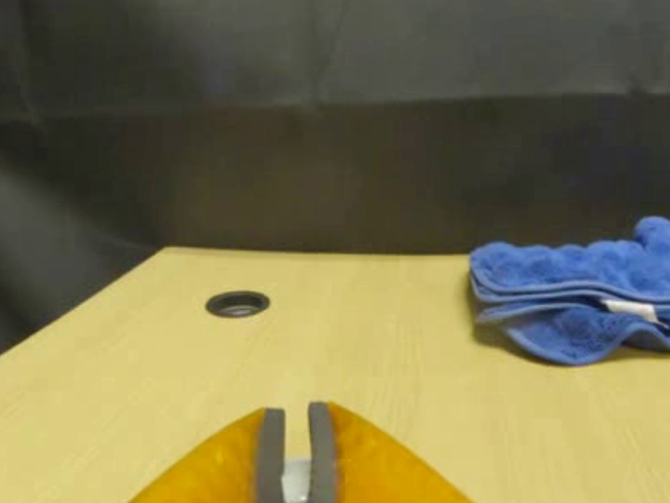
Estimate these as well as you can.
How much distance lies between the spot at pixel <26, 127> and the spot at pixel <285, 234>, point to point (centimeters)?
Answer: 34.2 centimetres.
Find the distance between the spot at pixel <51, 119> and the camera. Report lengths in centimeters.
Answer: 54.6 centimetres.
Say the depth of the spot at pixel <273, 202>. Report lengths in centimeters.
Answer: 58.0 centimetres.
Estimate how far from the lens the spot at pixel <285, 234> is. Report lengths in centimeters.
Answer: 59.9 centimetres.
